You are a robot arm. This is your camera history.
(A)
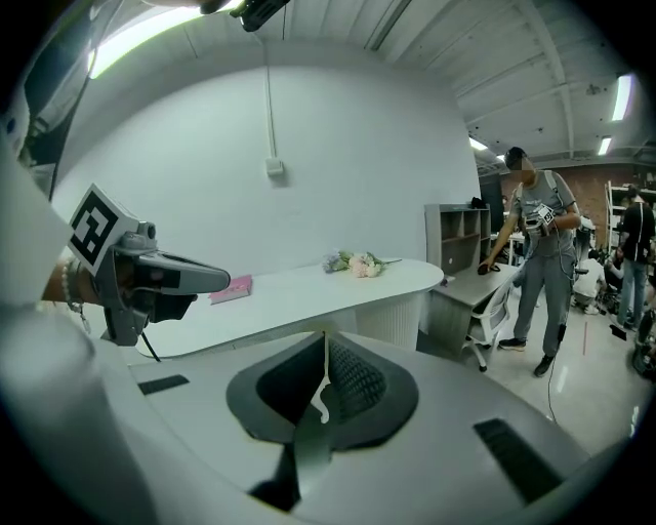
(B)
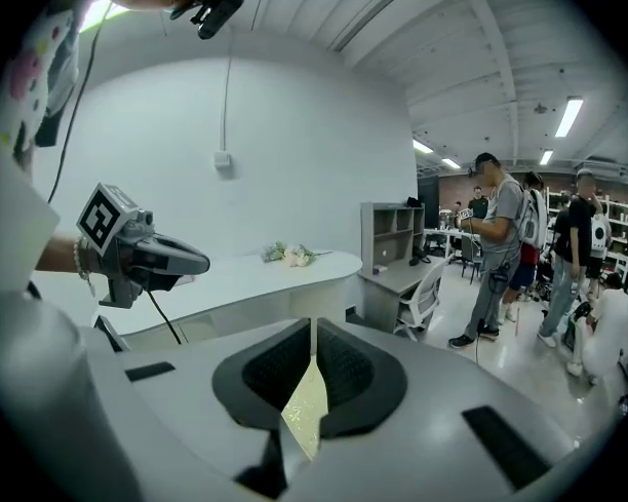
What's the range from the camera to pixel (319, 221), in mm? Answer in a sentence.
It's roughly 1130 millimeters from the lens.
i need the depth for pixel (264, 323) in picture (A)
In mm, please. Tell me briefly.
347 millimeters.
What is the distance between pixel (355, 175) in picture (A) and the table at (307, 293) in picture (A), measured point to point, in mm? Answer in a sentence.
My estimate is 736 millimeters.
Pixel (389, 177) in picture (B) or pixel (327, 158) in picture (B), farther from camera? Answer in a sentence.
I think pixel (389, 177) in picture (B).
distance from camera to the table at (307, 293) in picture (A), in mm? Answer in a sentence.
The table at (307, 293) in picture (A) sits about 500 millimeters away.
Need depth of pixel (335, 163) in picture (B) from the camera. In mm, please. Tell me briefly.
Maybe 1102 millimeters.
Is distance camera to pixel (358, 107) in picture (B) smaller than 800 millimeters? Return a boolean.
false
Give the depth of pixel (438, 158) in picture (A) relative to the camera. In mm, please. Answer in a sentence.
I'd say 1006 millimeters.
